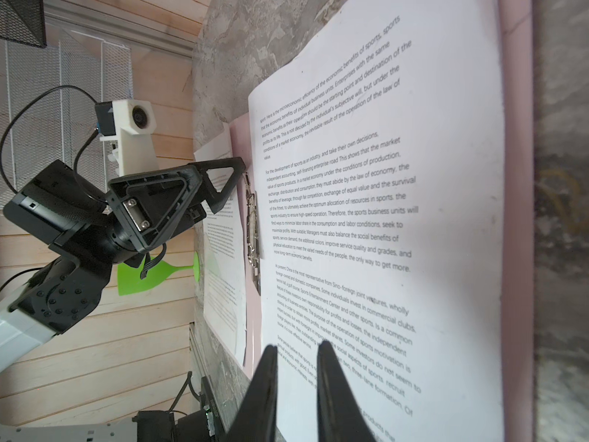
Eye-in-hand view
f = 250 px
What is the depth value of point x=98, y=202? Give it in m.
Roughly 0.275 m from the viewpoint.
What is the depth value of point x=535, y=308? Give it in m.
Roughly 0.085 m from the viewpoint.
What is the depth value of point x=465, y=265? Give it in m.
Roughly 0.095 m from the viewpoint.
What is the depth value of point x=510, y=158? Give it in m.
Roughly 0.089 m from the viewpoint.
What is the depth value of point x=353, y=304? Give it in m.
Roughly 0.150 m from the viewpoint.
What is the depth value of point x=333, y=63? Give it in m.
Roughly 0.157 m from the viewpoint.
